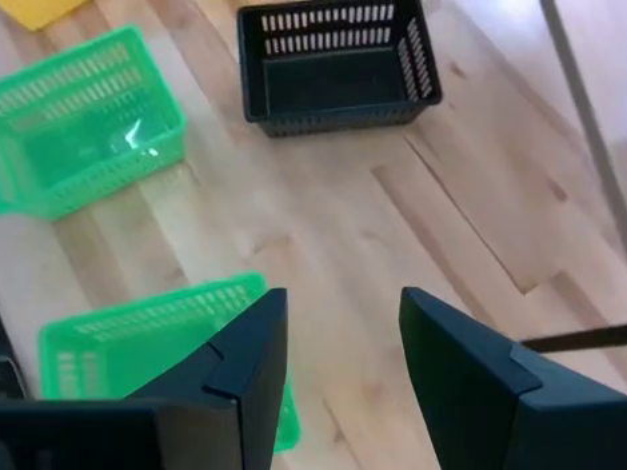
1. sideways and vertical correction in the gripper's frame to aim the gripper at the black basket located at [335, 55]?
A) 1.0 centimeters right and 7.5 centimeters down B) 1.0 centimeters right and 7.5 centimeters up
B
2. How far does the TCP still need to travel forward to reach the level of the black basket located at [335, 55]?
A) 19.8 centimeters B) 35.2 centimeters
B
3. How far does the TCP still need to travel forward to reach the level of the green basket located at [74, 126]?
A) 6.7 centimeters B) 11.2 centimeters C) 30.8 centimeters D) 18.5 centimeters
C
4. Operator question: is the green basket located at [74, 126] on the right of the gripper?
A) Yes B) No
B
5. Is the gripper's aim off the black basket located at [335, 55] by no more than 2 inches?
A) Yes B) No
B
